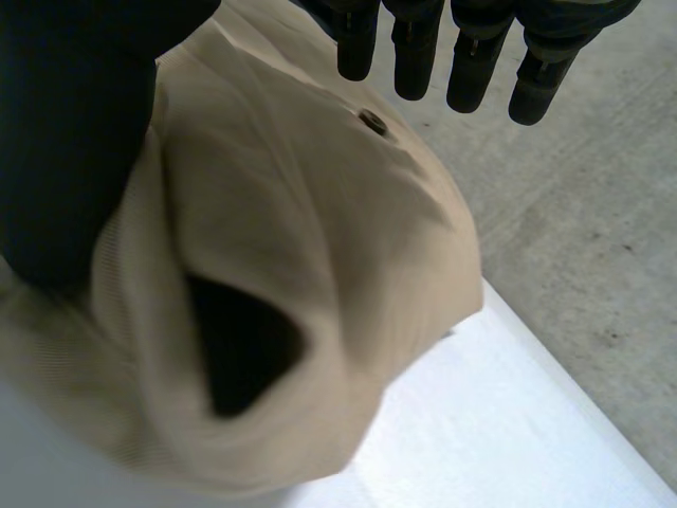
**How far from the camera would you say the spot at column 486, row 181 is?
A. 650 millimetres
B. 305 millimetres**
A.

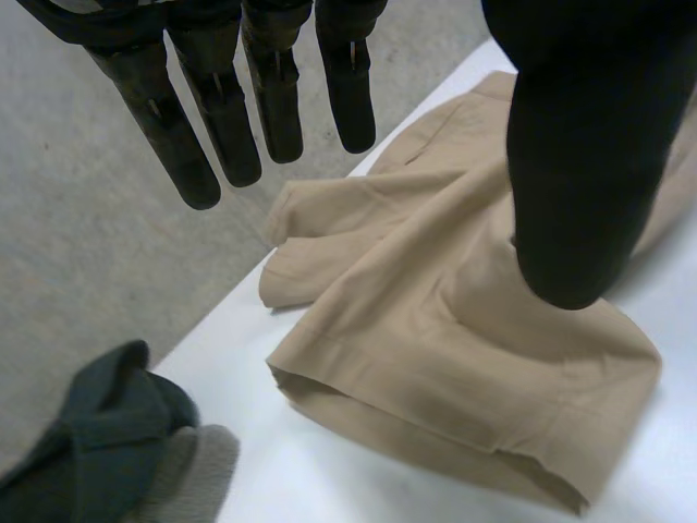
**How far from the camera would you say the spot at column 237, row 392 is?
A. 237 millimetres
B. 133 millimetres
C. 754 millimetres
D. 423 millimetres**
D.

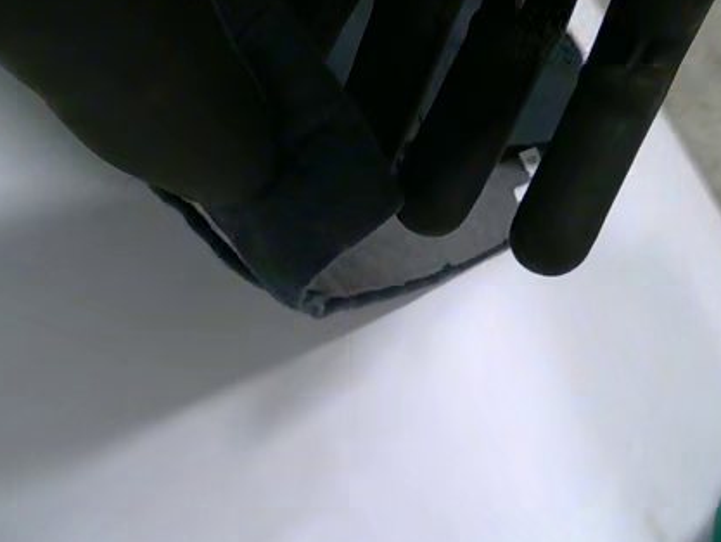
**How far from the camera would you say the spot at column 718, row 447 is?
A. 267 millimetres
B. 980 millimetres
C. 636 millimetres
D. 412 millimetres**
D.

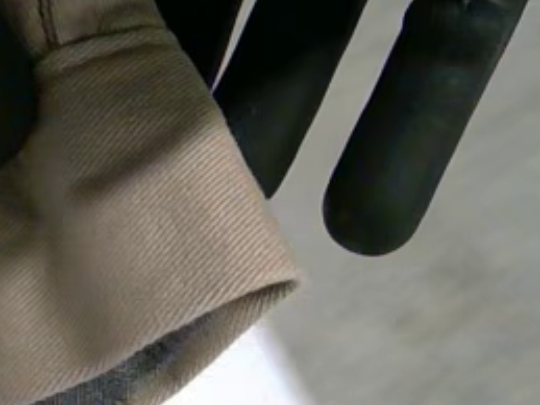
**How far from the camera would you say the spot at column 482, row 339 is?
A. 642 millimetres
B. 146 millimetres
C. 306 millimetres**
A.

